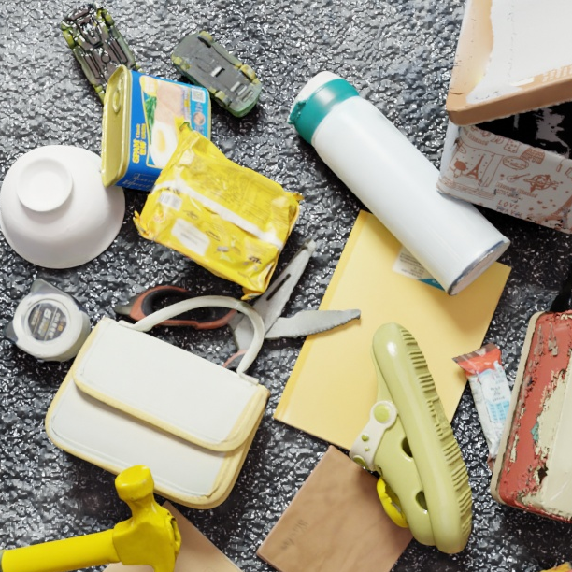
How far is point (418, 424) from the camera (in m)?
0.66
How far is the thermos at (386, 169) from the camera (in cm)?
74.6
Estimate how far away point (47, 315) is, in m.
0.74
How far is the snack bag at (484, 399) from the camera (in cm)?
73.0
